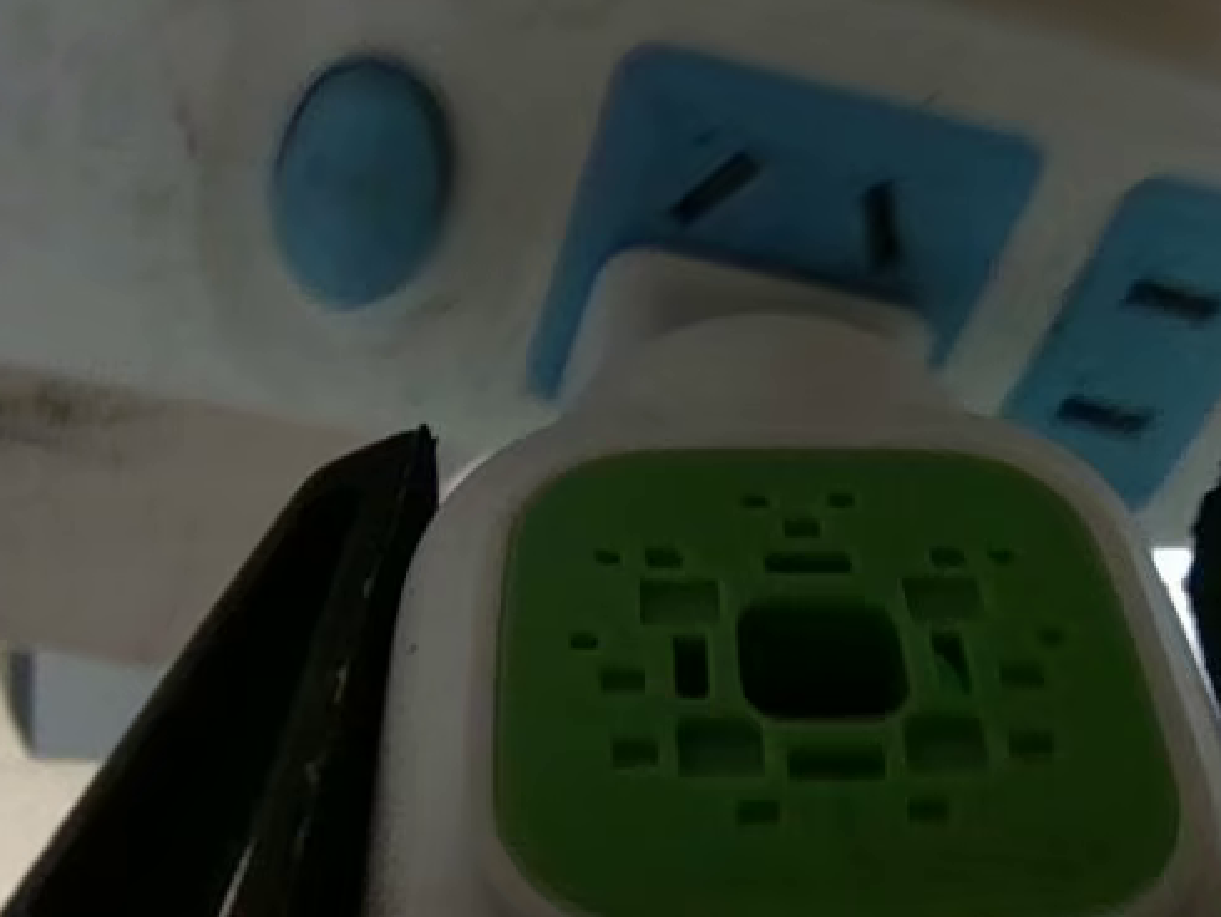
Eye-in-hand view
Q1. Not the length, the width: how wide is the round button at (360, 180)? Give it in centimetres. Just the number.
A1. 1.4

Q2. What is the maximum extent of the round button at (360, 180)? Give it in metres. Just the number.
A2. 0.020

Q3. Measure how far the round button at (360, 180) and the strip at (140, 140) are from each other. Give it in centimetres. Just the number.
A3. 1.7

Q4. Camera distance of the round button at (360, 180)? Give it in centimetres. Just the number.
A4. 12.9

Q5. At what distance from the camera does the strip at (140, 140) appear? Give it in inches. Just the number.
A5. 5.0

